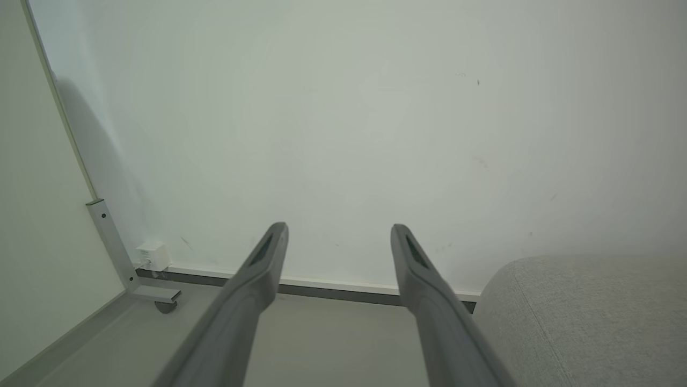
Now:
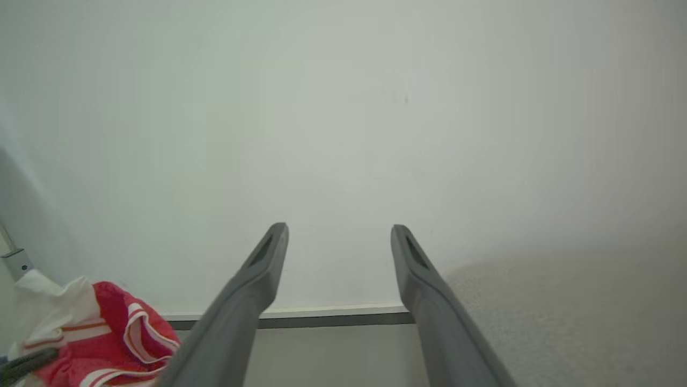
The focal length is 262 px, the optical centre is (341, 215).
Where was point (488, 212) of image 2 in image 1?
[551, 207]
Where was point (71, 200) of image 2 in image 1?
[145, 161]
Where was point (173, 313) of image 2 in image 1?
[225, 272]
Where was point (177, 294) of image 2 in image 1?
[231, 256]
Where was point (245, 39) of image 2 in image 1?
[320, 13]
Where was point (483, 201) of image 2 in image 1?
[548, 195]
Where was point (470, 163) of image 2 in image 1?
[540, 154]
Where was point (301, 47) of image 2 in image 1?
[375, 22]
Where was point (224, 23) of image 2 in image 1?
out of view
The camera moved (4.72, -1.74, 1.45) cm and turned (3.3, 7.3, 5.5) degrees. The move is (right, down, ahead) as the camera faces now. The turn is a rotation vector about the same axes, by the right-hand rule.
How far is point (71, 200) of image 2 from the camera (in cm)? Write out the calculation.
Same point in image 1: (145, 161)
Lens distortion: too large to triangulate
Depth ≈ 72.7 cm
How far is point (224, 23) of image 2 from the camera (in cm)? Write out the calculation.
Same point in image 1: out of view, so can't triangulate
Depth ≈ 52.9 cm
